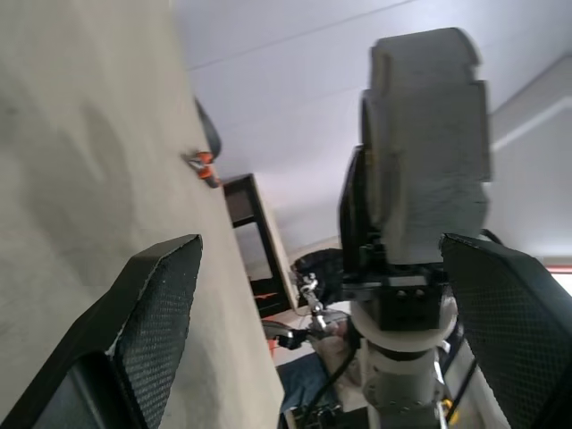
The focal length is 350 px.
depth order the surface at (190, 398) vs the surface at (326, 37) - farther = surface at (326, 37)
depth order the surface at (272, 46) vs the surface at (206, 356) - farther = surface at (272, 46)
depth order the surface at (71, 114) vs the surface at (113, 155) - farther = surface at (113, 155)
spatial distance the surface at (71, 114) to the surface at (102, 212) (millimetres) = 57
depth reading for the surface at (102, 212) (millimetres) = 193
